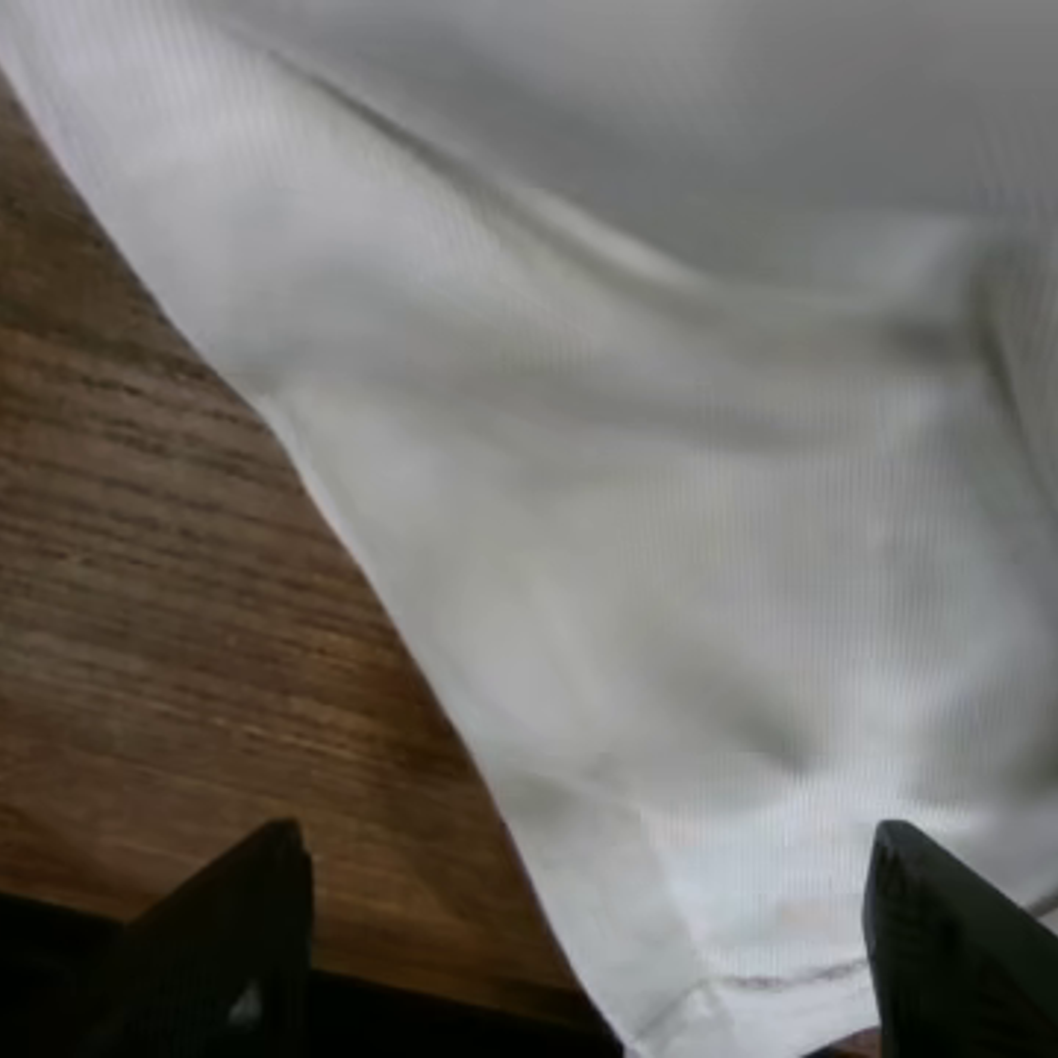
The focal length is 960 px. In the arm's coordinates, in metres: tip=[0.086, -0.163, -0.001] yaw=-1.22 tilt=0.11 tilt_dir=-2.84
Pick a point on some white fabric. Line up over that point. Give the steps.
White fabric: pixel (883, 365)
Spot straight below the gripper: (589, 764)
Gap right in the picture ≈ 0.024 m
Gap up in the picture ≈ 0.049 m
Picture right, in the arm's axes = (cos(yaw), sin(yaw)) = (cos(-1.22), sin(-1.22)) = (0.344, -0.939)
Picture up, in the arm's axes = (-sin(yaw), cos(yaw)) = (0.939, 0.344)
Move = gap right × picture right + gap up × picture up = 0.024 × (0.344, -0.939) + 0.049 × (0.939, 0.344) = (0.054, -0.006) m
Target = tip + move = (0.086, -0.163) + (0.054, -0.006) = (0.140, -0.169) m
Length of the move = √(0.054² + (-0.006)²) = 0.054 m
Lined up before moving (within 0.02 m)? 0.054 ≥ 0.02, so no
